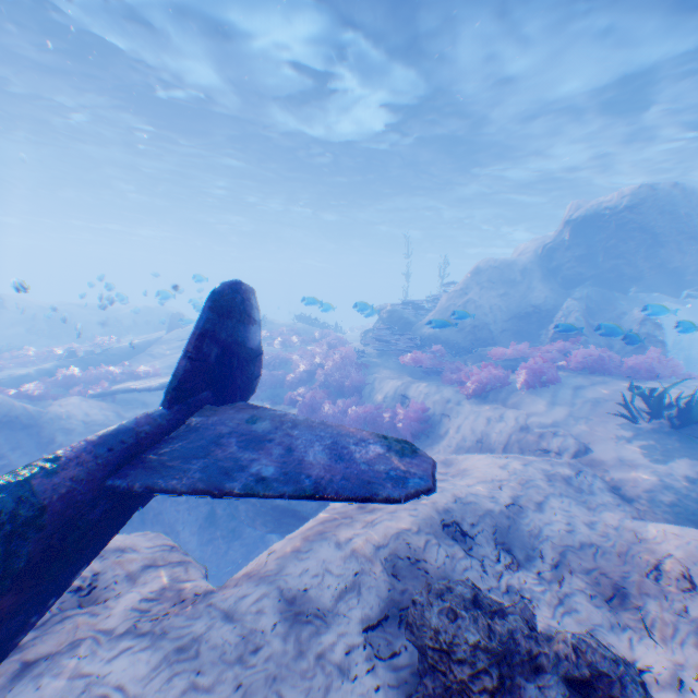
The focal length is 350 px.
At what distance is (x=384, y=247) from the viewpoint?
47.4 metres

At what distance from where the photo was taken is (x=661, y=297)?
19391 millimetres

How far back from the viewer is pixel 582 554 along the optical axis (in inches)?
171

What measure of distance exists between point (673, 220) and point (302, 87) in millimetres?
15265

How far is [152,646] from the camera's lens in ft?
8.41

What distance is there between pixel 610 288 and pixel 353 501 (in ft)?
53.9

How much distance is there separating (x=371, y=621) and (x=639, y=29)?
17247mm

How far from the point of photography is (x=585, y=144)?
1800cm

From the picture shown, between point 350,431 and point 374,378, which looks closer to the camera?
point 350,431

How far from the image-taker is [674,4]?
10078 millimetres

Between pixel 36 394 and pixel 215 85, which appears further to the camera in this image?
pixel 215 85

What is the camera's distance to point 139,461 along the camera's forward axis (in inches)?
114

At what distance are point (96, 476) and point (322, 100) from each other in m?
17.8

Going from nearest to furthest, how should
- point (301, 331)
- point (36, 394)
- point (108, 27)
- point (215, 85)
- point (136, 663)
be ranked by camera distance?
point (136, 663) → point (36, 394) → point (108, 27) → point (215, 85) → point (301, 331)

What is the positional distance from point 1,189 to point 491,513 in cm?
4578

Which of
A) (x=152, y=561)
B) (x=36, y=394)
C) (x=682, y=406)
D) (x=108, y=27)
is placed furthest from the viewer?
(x=108, y=27)

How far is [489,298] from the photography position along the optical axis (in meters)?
14.6

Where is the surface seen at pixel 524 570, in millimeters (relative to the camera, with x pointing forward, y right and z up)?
(4074, 2043, -2591)

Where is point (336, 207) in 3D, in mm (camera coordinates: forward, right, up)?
(31156, -1120, 12609)

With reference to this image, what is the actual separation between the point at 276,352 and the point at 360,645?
1431cm

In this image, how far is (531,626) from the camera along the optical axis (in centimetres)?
231

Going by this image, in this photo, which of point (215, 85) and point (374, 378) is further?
point (215, 85)

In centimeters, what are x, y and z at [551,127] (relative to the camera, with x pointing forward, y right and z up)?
(1661, 963, 1056)
